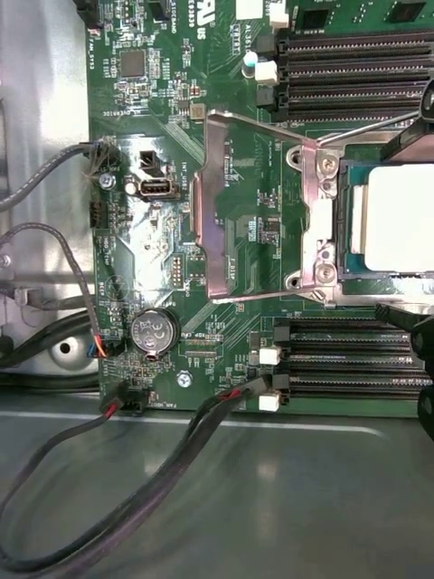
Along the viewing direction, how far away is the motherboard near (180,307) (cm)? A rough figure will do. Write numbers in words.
seventeen centimetres

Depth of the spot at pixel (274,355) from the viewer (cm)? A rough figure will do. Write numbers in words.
fifteen centimetres

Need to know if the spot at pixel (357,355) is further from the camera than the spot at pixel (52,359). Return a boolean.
false

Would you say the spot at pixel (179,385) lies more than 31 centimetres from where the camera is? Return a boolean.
false

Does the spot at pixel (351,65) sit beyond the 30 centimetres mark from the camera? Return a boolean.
false

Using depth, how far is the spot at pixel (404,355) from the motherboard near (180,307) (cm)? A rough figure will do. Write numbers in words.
ten centimetres

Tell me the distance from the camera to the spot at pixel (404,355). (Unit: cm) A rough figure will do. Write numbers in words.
sixteen centimetres

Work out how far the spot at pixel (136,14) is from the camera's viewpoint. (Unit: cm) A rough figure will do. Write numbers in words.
sixteen centimetres

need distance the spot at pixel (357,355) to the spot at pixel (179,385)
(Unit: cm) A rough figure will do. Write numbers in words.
eight centimetres

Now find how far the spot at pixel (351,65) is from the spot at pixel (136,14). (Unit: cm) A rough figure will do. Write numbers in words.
ten centimetres

